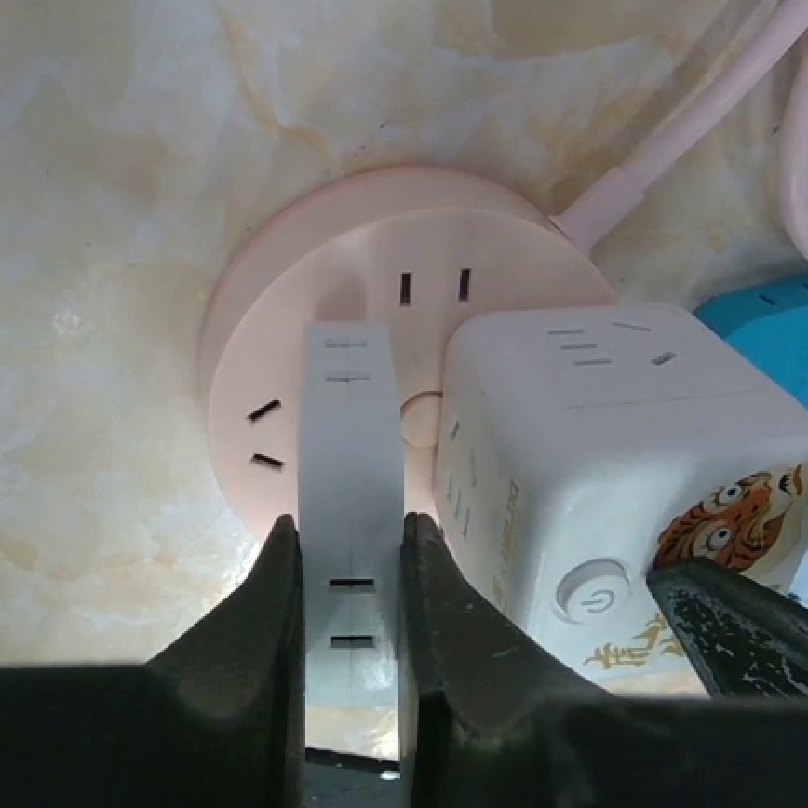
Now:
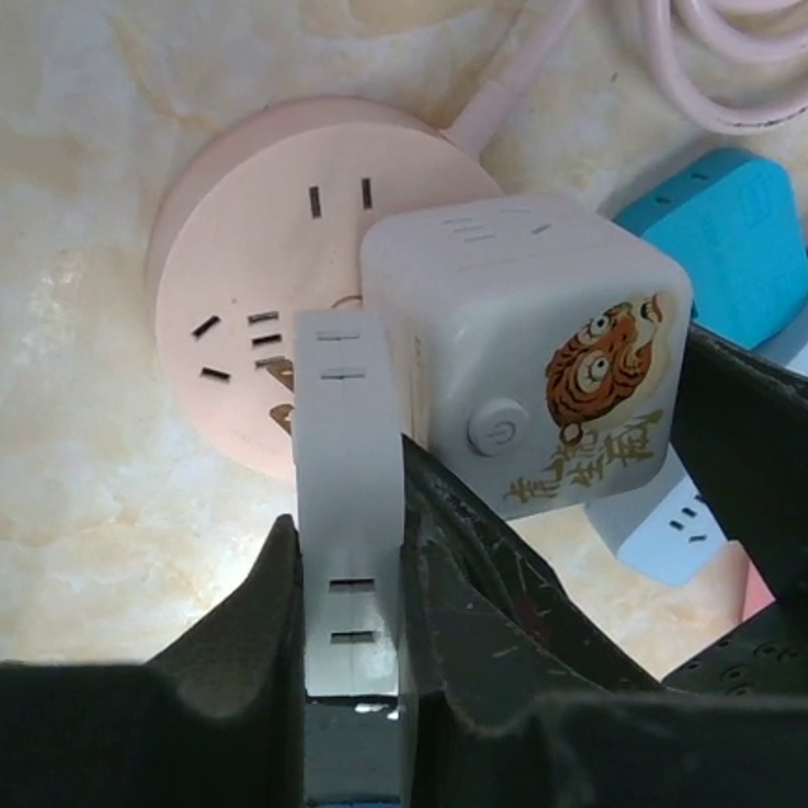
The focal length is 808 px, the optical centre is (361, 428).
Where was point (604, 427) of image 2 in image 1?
moved
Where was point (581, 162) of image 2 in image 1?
[721, 221]
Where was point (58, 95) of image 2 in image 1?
[148, 90]
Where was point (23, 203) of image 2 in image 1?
[92, 208]
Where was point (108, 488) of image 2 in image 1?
[148, 526]
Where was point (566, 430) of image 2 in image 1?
moved
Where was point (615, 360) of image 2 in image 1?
moved
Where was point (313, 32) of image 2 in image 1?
[447, 45]
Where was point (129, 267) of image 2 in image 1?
[202, 289]
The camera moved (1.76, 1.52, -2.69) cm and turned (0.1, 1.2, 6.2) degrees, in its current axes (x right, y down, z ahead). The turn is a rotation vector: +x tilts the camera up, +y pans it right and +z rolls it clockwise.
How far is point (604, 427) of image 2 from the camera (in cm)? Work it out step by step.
Same point in image 1: it moved, so can't triangulate
Depth ~ 17.1 cm
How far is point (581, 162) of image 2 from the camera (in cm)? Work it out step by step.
Same point in image 1: (721, 221)
Lens distortion: small
Without the rotation = (721, 221) rotated by (-0.1, -1.2, -6.2) degrees = (677, 188)
Disparity in x = 677 - 581 = 96 px
Pixels from centre = 677 - 361 = 316 px
Depth = (focal length * move right - pixels from centre * move ahead) / disparity = (808 * 1.76 - 316 * (-2.69)) / 96 = (1422.08 - (-850.04)) / 96 = 2272.12 / 96 = 23.7 cm
